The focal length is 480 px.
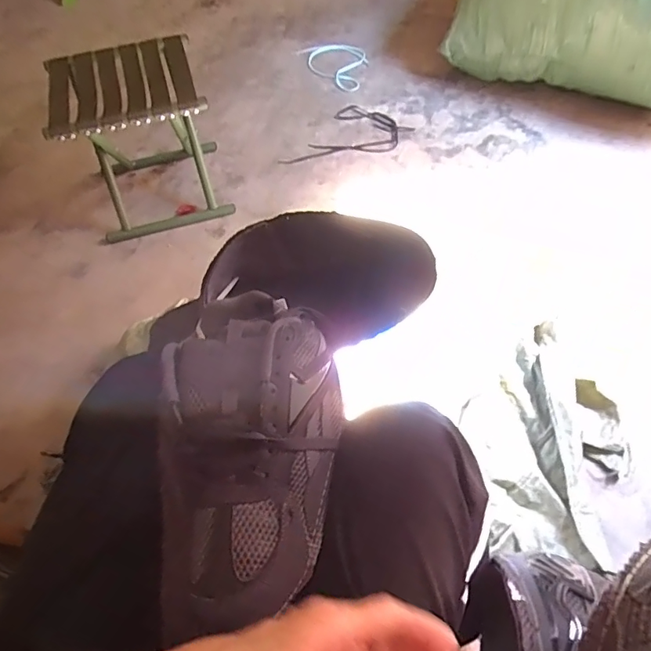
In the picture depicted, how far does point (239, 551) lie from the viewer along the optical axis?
29.4cm

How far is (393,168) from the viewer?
4.169ft

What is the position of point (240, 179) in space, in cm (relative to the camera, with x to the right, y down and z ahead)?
(-23.1, -40.0, 130.7)

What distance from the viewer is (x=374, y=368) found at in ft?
2.815

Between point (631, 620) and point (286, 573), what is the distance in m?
0.181

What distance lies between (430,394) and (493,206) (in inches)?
23.73

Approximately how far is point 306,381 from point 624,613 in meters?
0.217

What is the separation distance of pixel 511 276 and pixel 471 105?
0.611m

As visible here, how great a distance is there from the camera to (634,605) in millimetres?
226

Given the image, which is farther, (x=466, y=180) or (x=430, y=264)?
(x=466, y=180)

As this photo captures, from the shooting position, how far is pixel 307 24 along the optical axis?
69.56 inches

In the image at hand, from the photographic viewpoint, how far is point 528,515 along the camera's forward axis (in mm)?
771

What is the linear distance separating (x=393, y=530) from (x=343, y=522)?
3.4cm

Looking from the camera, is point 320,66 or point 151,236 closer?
point 151,236

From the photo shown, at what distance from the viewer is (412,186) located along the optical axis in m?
1.246

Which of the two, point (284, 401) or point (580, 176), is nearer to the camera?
point (284, 401)

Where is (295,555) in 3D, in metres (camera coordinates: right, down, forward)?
(-0.019, 0.147, 0.312)

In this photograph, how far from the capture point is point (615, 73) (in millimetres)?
1224

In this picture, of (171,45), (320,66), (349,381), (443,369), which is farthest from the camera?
(320,66)

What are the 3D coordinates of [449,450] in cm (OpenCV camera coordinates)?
(9.1, 9.2, 36.0)

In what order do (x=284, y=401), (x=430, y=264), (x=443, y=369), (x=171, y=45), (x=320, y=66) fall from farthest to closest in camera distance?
(x=320, y=66) → (x=171, y=45) → (x=443, y=369) → (x=430, y=264) → (x=284, y=401)

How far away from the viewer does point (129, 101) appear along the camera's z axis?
1003 millimetres

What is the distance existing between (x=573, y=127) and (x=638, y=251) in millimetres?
431
